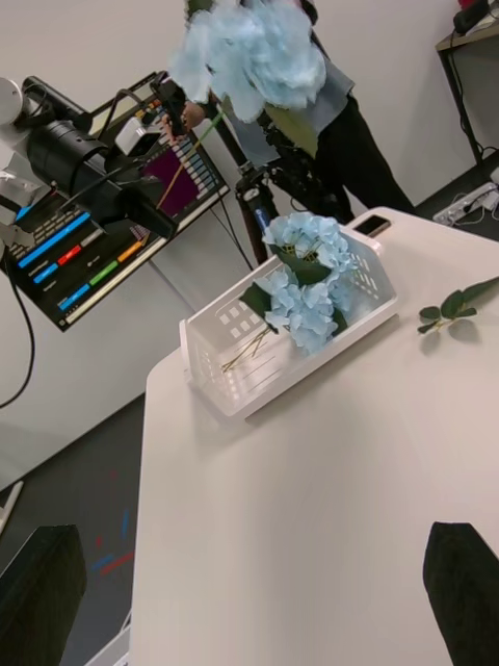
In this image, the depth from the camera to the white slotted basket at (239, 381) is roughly 76 cm.
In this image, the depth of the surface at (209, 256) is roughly 242 cm.
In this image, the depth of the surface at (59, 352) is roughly 252 cm.
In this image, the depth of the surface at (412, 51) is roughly 204 cm.
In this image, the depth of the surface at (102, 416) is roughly 280 cm.
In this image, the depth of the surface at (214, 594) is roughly 48 cm.
